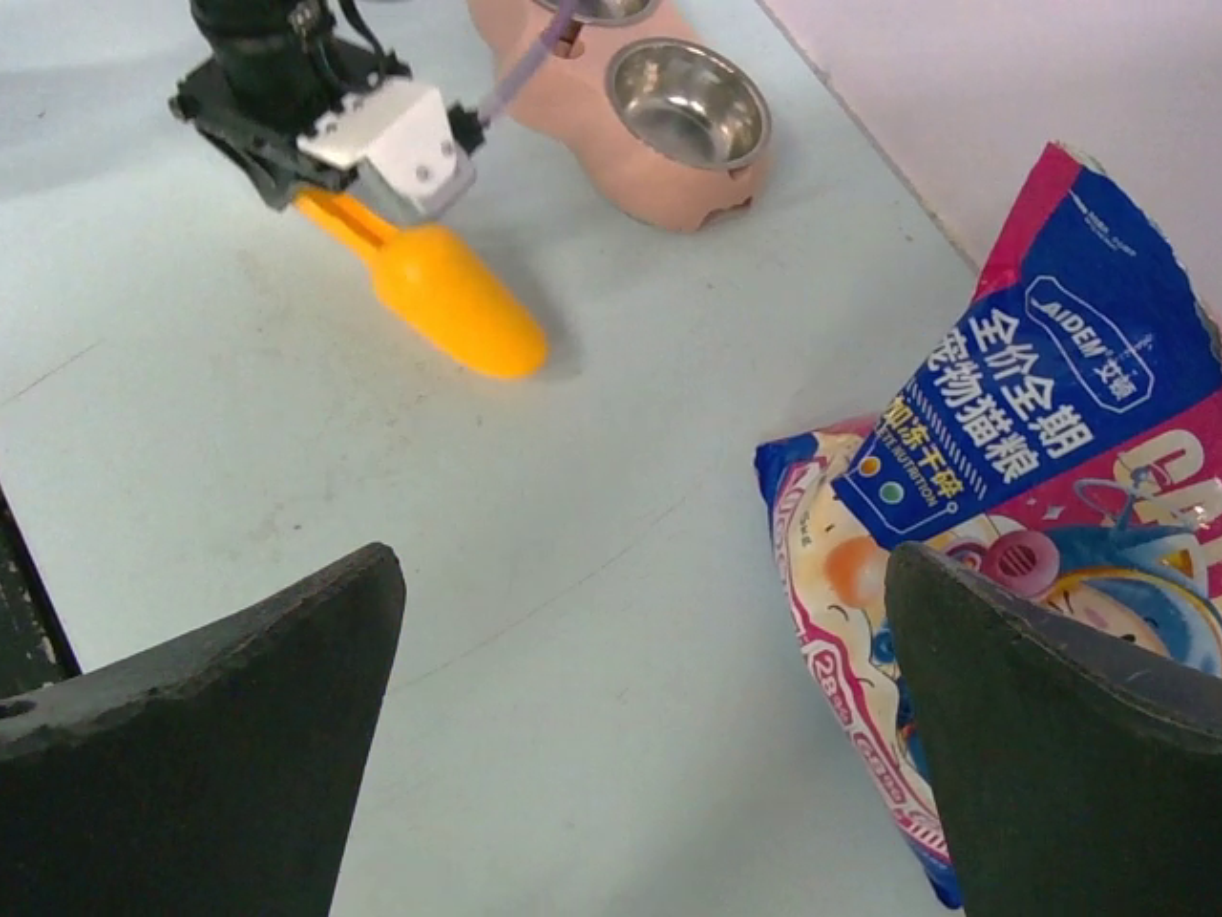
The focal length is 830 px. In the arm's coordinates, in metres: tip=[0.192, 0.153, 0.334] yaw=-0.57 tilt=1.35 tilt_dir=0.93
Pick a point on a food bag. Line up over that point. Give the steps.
Food bag: pixel (1066, 457)
Going straight down, the gripper lands at: (467, 756)
Error right in the picture ≈ 0.227 m
Error up in the picture ≈ 0.106 m
Picture right, in the arm's axes = (cos(yaw), sin(yaw)) = (cos(-0.57), sin(-0.57)) = (0.842, -0.540)
Picture up, in the arm's axes = (-sin(yaw), cos(yaw)) = (0.540, 0.842)
Move = error right × picture right + error up × picture up = 0.227 × (0.842, -0.540) + 0.106 × (0.540, 0.842) = (0.248, -0.033) m
New position = tip + move = (0.192, 0.153) + (0.248, -0.033) = (0.440, 0.120) m
Distance to move = √(0.248² + (-0.033)²) = 0.250 m
Already lined up (within 0.02 m)? 0.250 ≥ 0.02, so no
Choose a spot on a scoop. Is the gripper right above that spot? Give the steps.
Scoop: pixel (436, 285)
Going straight down, the gripper lands at: (467, 756)
Error right in the picture ≈ -0.045 m
Error up in the picture ≈ 0.243 m
Picture right, in the arm's axes = (cos(yaw), sin(yaw)) = (cos(-0.57), sin(-0.57)) = (0.842, -0.540)
Picture up, in the arm's axes = (-sin(yaw), cos(yaw)) = (0.540, 0.842)
Move = error right × picture right + error up × picture up = -0.045 × (0.842, -0.540) + 0.243 × (0.540, 0.842) = (0.093, 0.229) m
New position = tip + move = (0.192, 0.153) + (0.093, 0.229) = (0.285, 0.382) m
Distance to move = √(0.093² + 0.229²) = 0.247 m
Lined up (within 0.02 m)? 0.247 ≥ 0.02, so no
